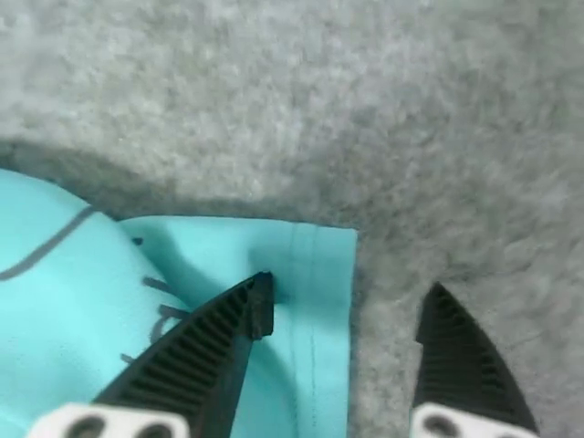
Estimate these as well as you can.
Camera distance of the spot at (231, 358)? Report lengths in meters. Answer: The camera is 0.098 meters from the spot at (231, 358).
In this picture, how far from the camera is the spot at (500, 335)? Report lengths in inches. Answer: 5.4 inches, roughly.
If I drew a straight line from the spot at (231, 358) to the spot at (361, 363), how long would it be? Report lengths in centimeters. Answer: About 6.0 centimeters, straight-line.
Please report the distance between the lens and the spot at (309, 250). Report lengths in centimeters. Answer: 12.7 centimeters.
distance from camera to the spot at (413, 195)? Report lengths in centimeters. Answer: The spot at (413, 195) sits about 12.5 centimeters away.
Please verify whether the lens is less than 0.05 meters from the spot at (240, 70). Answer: nope
